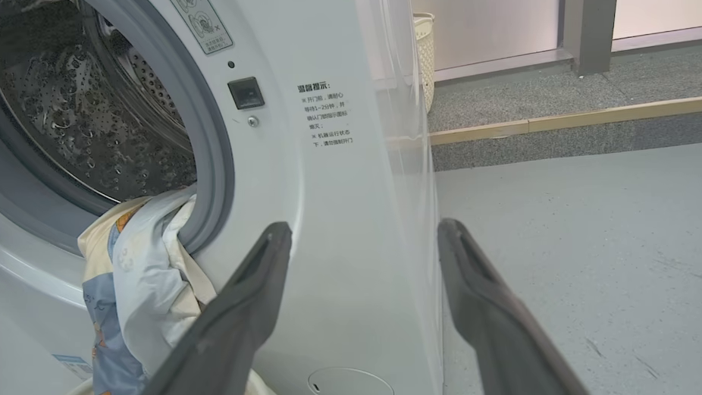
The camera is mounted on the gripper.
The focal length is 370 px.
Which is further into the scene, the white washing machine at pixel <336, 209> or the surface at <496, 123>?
surface at <496, 123>

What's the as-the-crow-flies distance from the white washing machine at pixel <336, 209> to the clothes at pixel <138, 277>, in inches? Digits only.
8.8

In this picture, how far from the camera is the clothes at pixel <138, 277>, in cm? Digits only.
37.9

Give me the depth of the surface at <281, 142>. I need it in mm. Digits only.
300

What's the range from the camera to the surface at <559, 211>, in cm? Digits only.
79.4

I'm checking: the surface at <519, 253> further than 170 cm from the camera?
no

